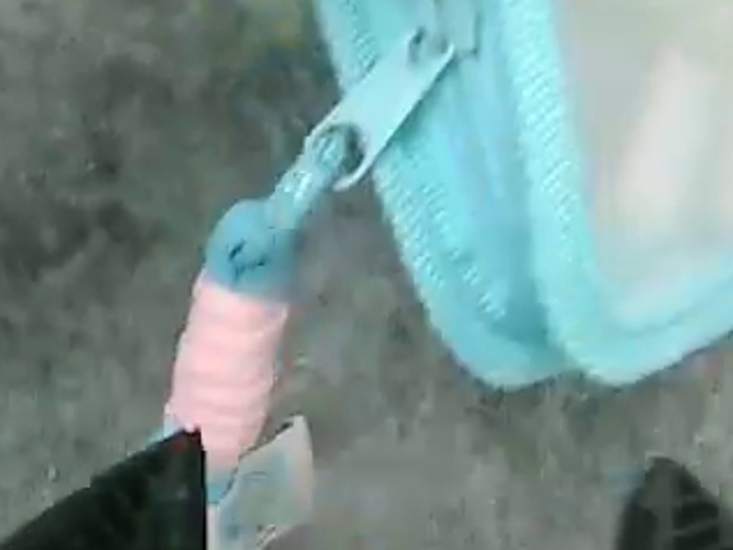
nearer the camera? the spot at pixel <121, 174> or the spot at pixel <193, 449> That would be the spot at pixel <193, 449>.
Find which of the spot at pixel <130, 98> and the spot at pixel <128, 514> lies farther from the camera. The spot at pixel <130, 98> sits farther back.
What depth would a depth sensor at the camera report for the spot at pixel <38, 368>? 21.3 cm from the camera.
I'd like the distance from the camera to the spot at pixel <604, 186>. Maybe 24.4 cm.
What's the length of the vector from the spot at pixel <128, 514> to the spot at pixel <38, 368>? That's roughly 10.7 cm.
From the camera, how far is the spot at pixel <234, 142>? Maybe 23.5 cm.
